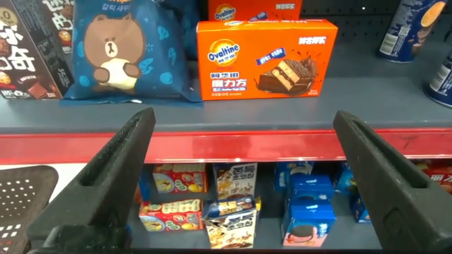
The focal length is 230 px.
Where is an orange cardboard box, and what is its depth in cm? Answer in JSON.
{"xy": [264, 57], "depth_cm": 30.2}
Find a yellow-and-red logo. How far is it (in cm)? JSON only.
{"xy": [223, 51], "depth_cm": 29.1}
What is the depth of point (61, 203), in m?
0.071
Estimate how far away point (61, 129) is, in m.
0.294
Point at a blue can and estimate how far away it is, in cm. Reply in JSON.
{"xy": [418, 13], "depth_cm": 37.9}
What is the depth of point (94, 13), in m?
0.285
